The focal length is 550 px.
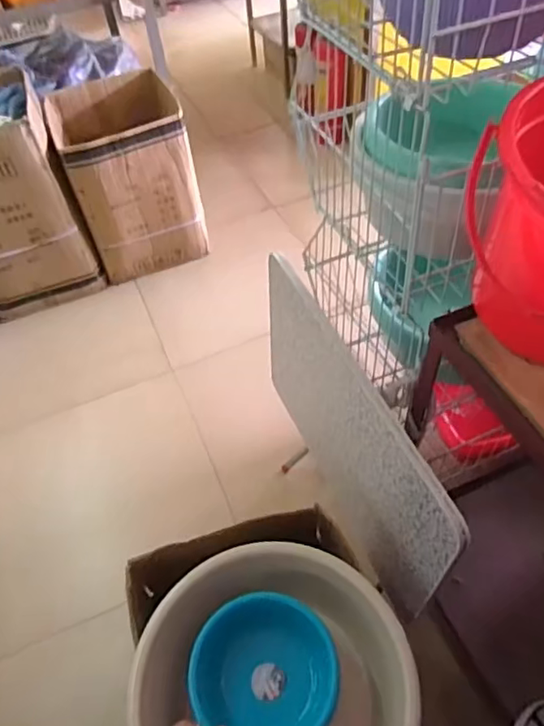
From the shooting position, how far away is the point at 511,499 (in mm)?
1191

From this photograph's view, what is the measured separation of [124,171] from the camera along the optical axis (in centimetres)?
160.8

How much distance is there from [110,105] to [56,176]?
0.41 m

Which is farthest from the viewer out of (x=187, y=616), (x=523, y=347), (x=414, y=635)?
(x=414, y=635)

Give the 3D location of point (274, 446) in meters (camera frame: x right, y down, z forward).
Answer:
(0.008, 0.222, 1.460)

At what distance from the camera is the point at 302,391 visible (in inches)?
43.63

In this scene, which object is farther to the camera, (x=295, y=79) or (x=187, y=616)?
(x=295, y=79)

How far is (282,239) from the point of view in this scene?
75.89 inches

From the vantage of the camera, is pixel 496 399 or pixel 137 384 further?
pixel 137 384

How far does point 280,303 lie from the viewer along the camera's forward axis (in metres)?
1.03

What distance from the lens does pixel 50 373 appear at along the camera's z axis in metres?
1.66

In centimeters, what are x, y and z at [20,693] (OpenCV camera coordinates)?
(-48.7, 64.2, 106.0)

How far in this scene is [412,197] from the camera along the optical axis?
2.122 feet

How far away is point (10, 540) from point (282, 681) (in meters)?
0.88

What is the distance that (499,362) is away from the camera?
65.9 centimetres

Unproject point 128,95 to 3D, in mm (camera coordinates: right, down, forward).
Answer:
(-472, -882, 1802)

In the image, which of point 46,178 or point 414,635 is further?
point 46,178

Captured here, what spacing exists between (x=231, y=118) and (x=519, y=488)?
88.82 inches

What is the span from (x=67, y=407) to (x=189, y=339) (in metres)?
0.41

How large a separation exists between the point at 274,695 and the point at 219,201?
1.75 metres

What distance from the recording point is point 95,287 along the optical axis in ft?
6.16

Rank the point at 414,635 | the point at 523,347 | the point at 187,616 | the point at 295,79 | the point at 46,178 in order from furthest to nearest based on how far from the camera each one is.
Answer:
the point at 295,79 → the point at 46,178 → the point at 414,635 → the point at 187,616 → the point at 523,347

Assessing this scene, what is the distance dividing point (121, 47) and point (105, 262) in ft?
2.49
